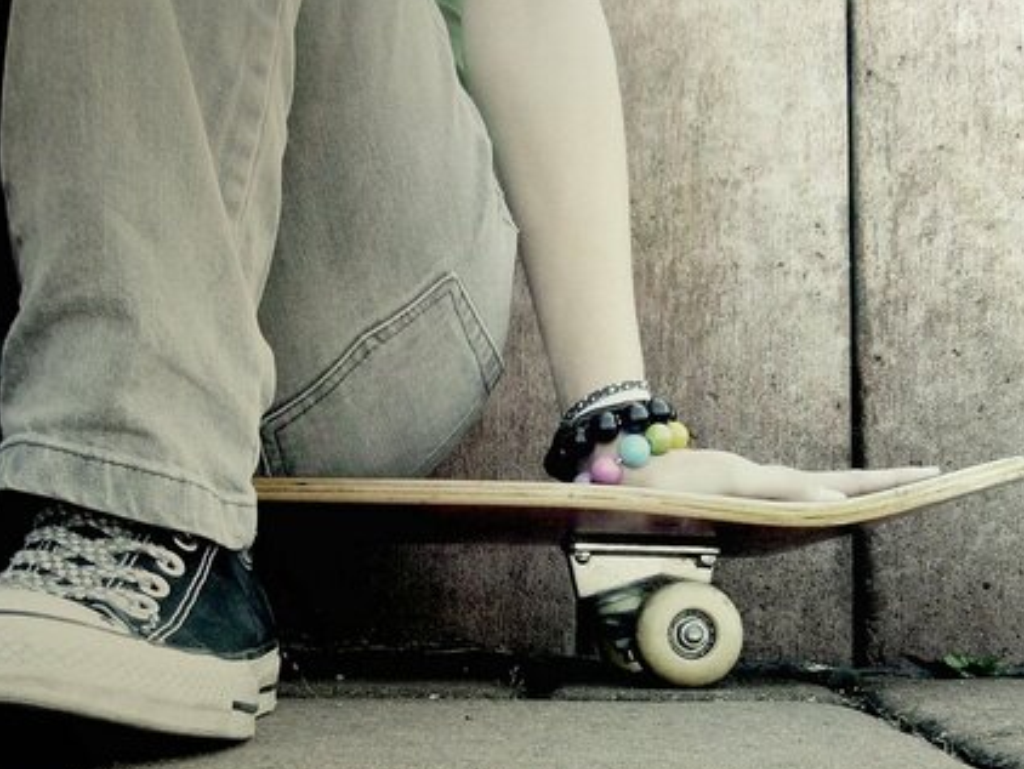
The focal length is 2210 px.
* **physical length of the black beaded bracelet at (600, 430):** 0.08 m
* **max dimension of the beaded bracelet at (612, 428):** 0.08 m
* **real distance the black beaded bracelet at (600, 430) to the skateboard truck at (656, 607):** 0.10 m
